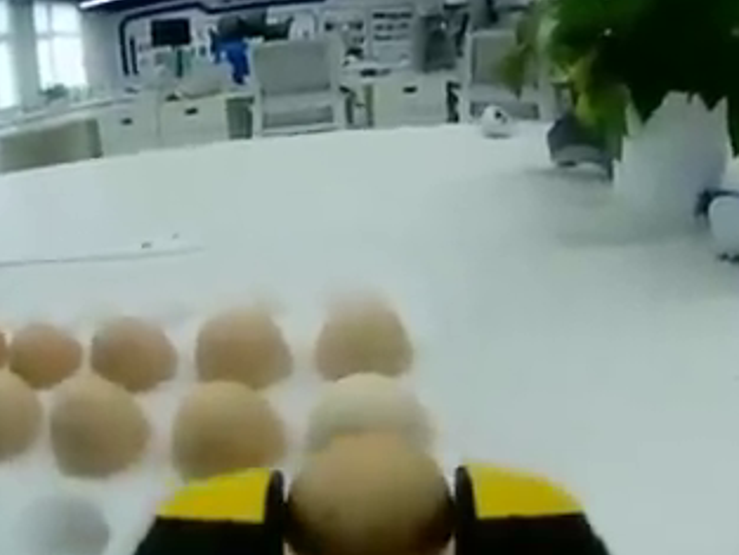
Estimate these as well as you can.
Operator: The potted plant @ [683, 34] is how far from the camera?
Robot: 12.3in.
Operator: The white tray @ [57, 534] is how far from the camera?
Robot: 4.9in.
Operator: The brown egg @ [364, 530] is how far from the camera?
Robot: 3.8in.
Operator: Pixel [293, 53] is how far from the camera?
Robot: 89.5in.
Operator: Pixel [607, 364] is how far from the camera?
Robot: 9.3in.
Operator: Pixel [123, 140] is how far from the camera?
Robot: 95.1in.
